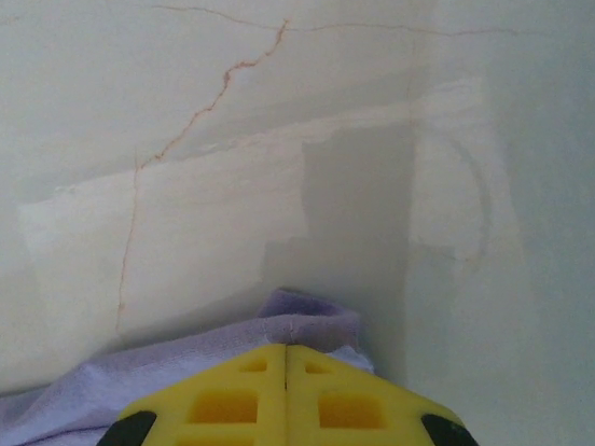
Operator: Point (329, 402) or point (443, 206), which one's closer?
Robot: Point (329, 402)
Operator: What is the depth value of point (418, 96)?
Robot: 0.106 meters
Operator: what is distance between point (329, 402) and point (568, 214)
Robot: 0.077 meters
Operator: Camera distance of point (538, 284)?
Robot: 0.109 meters
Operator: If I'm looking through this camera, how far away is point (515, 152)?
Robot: 0.105 meters
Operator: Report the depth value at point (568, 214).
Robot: 0.106 meters
